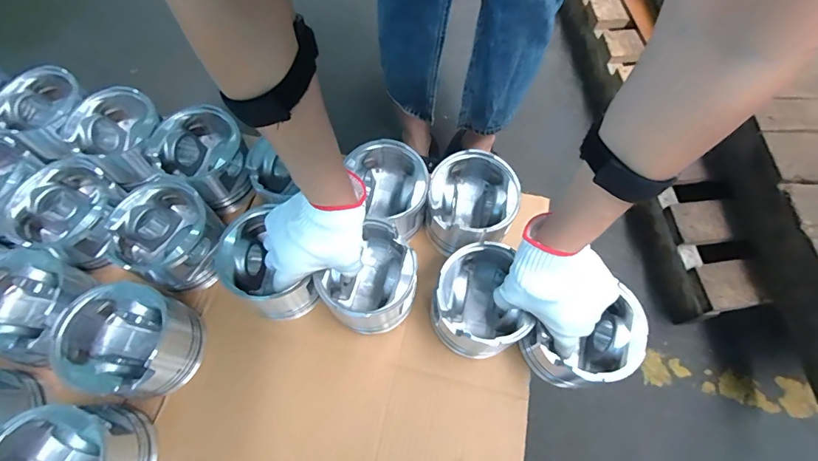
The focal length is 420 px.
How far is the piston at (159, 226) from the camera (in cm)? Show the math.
Edges: (106, 227), (225, 227)
Real size ≈ 14.2 cm
Size in pixels = 225 − 106 = 119 px
Depth = focal length × real size / size in pixels = 420 × 14.2 / 119 = 50.1 cm
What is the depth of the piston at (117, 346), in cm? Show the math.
Edges: (51, 339), (204, 339)
Real size ≈ 16.4 cm
Size in pixels = 204 − 51 = 153 px
Depth = focal length × real size / size in pixels = 420 × 16.4 / 153 = 45.0 cm
